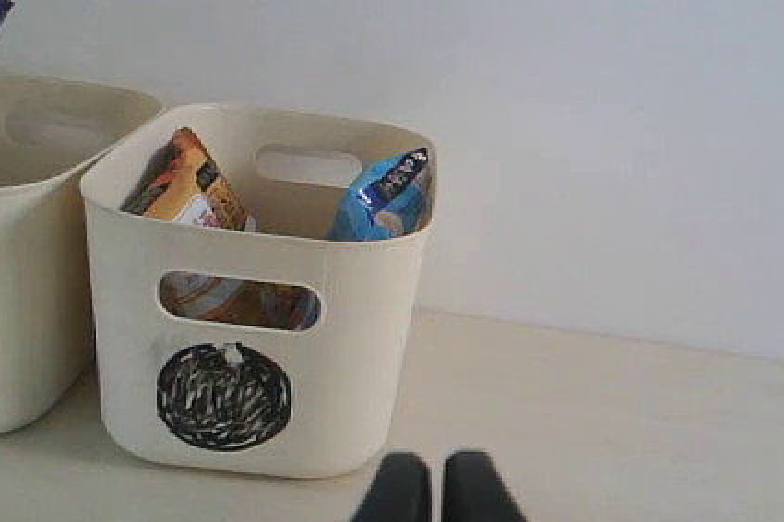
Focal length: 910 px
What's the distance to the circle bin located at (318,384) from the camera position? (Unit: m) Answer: 0.457 m.
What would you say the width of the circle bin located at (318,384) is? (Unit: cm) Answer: 15.6 cm.
